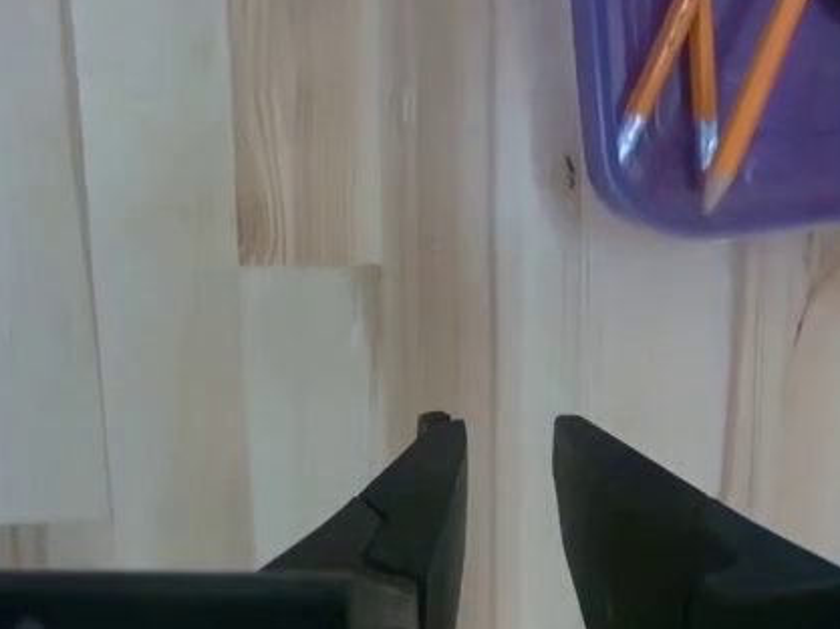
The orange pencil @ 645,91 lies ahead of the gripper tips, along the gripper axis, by 11 centimetres.
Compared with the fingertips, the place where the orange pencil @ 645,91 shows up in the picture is higher.
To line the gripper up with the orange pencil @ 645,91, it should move 5 centimetres to the right and 5 centimetres up.
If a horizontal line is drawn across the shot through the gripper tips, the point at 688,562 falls below it.
